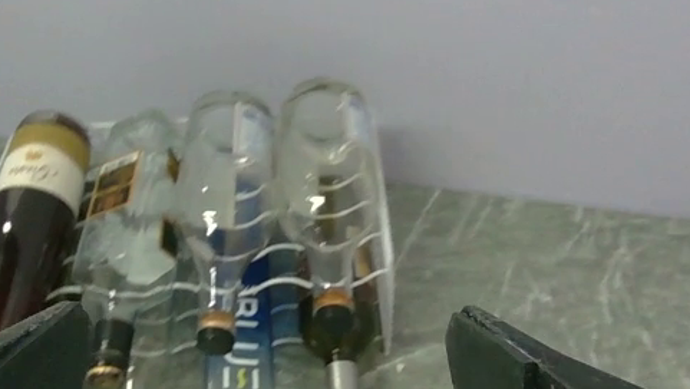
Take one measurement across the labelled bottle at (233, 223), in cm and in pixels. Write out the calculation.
True size ≈ 8.2 cm
Opposite edges: (177, 223), (273, 223)
Size in the image = 273 - 177 = 96 px
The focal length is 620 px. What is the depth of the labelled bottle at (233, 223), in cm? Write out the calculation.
Depth = focal length * true size / size in the image = 620 * 8.2 / 96 = 53.0 cm
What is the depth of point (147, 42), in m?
0.72
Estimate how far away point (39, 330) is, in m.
0.12
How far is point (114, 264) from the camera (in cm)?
49.1
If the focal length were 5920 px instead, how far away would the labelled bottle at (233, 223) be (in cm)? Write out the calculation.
Depth = focal length * true size / size in the image = 5920 * 8.2 / 96 = 505.7 cm
